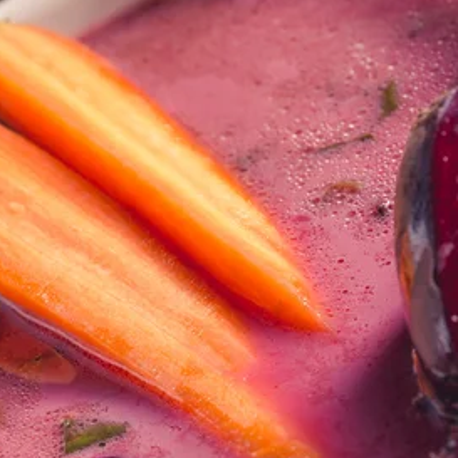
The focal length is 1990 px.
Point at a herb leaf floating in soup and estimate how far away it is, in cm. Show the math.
Pixel: (89, 433)
Opposite edges: (62, 437), (126, 428)
Span in pixels = sqrt((126 - 62)**2 + (437 - 428)**2) = 65 px
True span ~ 1.0 cm
Distance = focal length * true span / span in pixels = 1990 * 1.0 / 65 = 30.6 cm
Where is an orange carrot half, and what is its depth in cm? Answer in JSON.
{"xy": [111, 140], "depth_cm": 34.8}
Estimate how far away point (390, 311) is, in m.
0.310
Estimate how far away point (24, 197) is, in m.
0.344
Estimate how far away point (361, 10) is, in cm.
36.9
